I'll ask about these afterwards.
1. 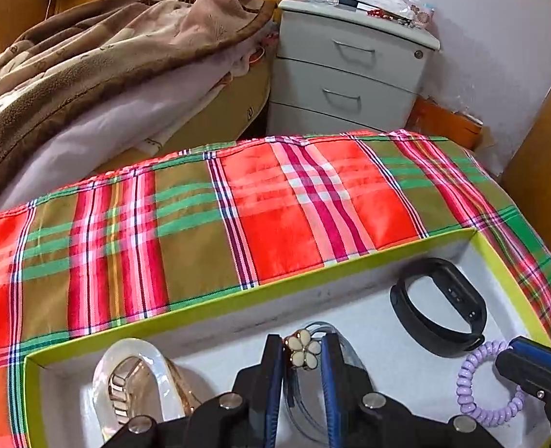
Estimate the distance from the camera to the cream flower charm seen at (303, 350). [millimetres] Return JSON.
{"result_mm": 122}
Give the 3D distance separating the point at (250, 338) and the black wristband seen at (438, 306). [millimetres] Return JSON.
{"result_mm": 120}
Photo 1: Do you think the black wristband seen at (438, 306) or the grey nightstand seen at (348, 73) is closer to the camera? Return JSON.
{"result": "black wristband"}
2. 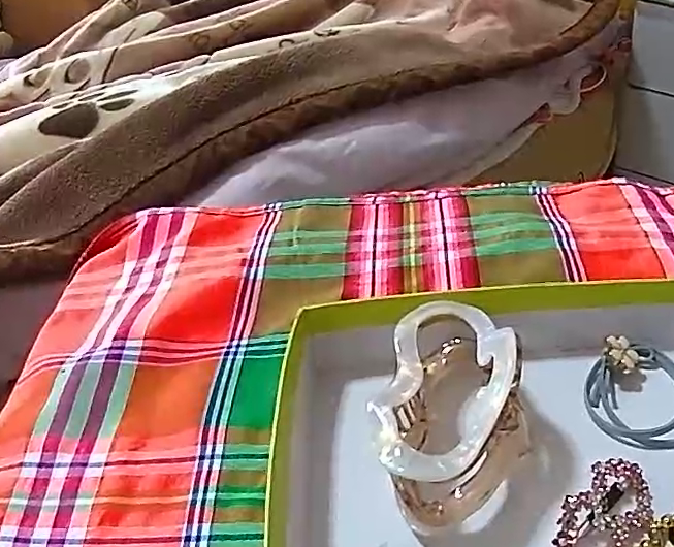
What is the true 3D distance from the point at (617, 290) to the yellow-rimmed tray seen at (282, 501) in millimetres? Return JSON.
{"result_mm": 159}
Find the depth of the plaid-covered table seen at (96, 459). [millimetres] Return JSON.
{"result_mm": 244}
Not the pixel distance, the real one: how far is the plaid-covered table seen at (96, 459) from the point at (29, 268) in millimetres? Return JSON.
{"result_mm": 244}
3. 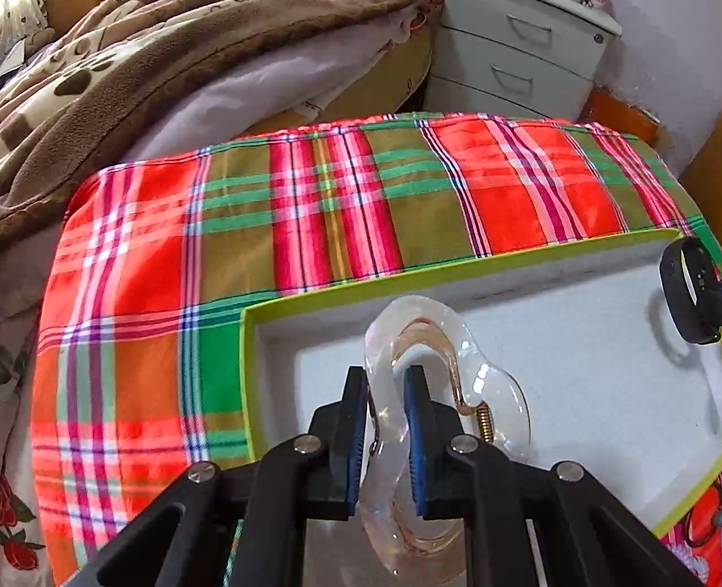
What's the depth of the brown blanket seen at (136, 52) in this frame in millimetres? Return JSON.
{"result_mm": 273}
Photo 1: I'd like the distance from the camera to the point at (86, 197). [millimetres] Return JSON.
{"result_mm": 201}
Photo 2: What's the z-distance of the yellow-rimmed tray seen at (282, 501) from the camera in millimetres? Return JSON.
{"result_mm": 184}
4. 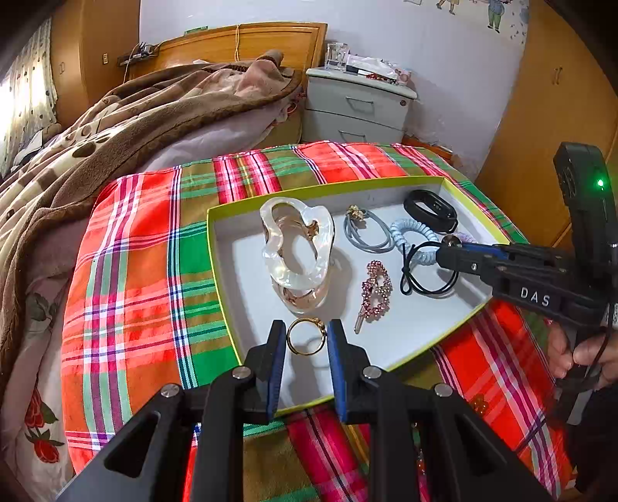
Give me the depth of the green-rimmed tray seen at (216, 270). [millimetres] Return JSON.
{"result_mm": 142}
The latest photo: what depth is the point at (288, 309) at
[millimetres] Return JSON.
{"result_mm": 158}
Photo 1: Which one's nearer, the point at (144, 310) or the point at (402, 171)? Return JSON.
{"result": "point at (144, 310)"}
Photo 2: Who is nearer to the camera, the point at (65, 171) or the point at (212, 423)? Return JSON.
{"result": "point at (212, 423)"}
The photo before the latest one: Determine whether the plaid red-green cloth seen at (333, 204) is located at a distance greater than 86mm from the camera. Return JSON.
{"result": true}
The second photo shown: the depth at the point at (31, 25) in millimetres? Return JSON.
{"result_mm": 2000}
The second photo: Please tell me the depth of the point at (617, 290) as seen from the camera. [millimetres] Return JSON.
{"result_mm": 244}
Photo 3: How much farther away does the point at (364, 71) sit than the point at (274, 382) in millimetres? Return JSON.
{"result_mm": 374}
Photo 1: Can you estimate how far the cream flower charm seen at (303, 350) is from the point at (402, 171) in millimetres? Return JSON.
{"result_mm": 193}
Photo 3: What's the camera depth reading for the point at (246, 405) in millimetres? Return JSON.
{"result_mm": 112}
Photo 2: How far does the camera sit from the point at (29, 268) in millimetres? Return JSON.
{"result_mm": 434}
